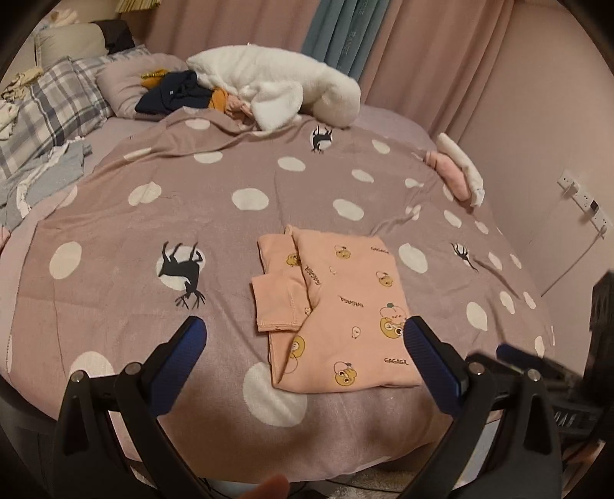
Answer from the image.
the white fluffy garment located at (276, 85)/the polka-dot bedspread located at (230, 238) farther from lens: the white fluffy garment
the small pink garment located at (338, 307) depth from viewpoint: 242 millimeters
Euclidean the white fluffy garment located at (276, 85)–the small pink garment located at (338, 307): 606 millimeters
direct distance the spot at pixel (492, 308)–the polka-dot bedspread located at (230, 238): 522 millimeters
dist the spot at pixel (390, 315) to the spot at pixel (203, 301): 214 millimeters
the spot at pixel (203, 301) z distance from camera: 235 millimeters
